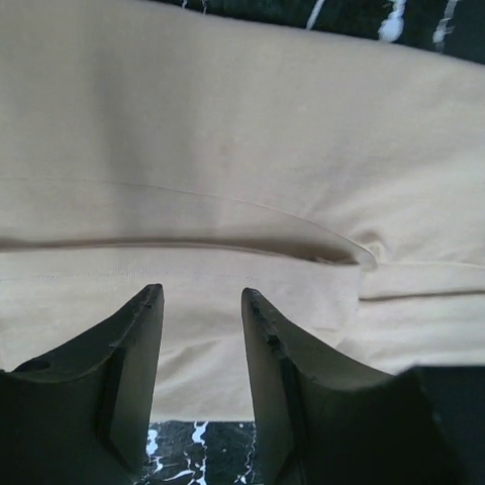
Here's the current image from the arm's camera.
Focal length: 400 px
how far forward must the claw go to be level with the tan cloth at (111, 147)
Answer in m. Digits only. 0.051
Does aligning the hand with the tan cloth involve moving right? No
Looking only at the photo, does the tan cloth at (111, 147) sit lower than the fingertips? No
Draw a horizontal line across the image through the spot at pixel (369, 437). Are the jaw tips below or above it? Above
